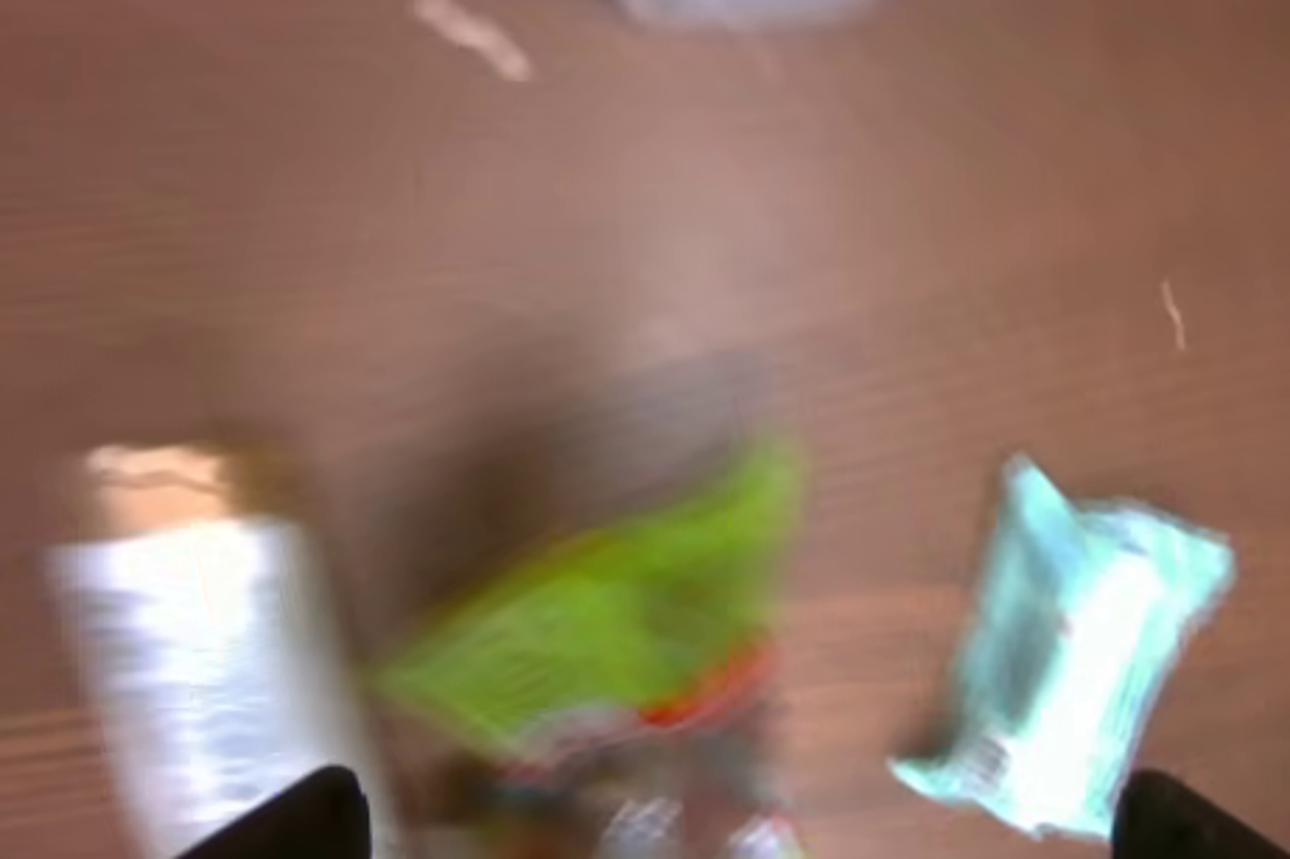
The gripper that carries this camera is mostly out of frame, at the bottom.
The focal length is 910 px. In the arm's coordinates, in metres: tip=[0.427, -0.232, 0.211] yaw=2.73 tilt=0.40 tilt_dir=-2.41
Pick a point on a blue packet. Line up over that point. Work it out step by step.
Blue packet: pixel (1103, 574)
Spot straight below the gripper: (625, 553)
Offset right in the picture ≈ 0.161 m
Offset up in the picture ≈ -0.012 m
Picture right, in the arm's axes = (cos(yaw), sin(yaw)) = (cos(2.73), sin(2.73)) = (-0.916, 0.400)
Picture up, in the arm's axes = (-sin(yaw), cos(yaw)) = (-0.400, -0.916)
Move = offset right × picture right + offset up × picture up = 0.161 × (-0.916, 0.400) + (-0.012) × (-0.400, -0.916) = (-0.143, 0.075) m
Goal = tip + move = (0.427, -0.232) + (-0.143, 0.075) = (0.284, -0.157) m
Distance to move = √((-0.143)² + 0.075²) = 0.161 m
Lined up already (within 0.02 m)? 0.161 ≥ 0.02, so no
